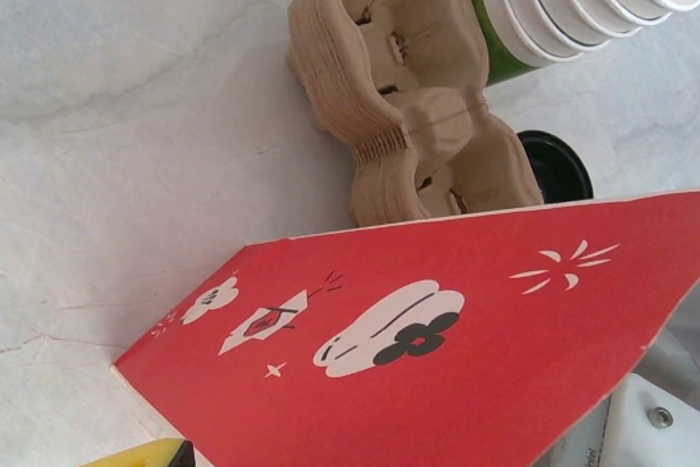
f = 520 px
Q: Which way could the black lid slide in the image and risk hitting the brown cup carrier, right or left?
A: Left.
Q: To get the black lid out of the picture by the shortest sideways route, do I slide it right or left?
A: Right.
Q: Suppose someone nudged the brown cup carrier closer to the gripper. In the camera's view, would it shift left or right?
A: Left.
